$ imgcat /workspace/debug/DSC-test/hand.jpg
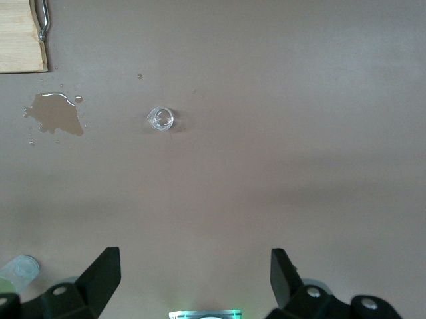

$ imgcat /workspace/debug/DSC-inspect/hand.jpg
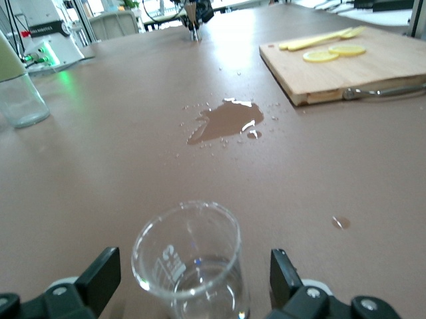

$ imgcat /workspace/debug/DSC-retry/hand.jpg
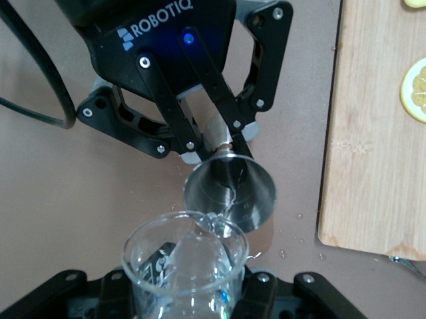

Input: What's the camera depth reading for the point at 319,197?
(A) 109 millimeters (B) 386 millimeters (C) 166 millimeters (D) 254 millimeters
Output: (D)
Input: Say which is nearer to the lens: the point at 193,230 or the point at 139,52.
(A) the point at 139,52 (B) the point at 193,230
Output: (A)
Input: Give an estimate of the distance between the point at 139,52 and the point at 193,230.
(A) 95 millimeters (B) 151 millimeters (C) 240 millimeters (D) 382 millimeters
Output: (A)
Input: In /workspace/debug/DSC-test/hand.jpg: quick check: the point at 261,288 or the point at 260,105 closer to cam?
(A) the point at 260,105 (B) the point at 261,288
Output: (A)
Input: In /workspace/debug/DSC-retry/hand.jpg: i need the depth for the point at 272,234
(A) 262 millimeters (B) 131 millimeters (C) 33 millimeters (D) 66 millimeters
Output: (A)
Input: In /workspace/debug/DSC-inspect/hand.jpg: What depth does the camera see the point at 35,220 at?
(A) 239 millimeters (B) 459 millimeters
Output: (A)
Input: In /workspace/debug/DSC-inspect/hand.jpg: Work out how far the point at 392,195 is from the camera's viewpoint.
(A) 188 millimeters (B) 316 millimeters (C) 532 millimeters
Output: (A)
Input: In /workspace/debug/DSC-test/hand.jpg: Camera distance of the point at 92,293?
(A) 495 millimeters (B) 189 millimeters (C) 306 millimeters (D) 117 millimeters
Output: (D)
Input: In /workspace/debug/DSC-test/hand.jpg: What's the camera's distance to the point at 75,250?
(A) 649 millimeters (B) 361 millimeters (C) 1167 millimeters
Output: (A)
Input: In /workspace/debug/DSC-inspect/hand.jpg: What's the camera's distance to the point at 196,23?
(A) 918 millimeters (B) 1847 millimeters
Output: (A)
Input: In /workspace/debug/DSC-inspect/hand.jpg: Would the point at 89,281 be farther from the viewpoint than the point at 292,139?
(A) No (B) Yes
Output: (A)
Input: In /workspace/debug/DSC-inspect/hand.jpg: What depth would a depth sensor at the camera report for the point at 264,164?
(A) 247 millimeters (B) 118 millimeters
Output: (A)
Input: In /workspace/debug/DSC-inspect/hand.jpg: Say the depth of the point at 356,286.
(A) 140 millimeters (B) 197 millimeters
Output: (A)
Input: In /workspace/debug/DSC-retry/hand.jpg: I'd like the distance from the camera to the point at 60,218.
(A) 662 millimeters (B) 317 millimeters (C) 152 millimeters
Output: (B)
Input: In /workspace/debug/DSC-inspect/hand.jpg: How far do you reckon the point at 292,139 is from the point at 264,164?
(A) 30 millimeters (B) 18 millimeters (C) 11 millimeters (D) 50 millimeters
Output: (D)
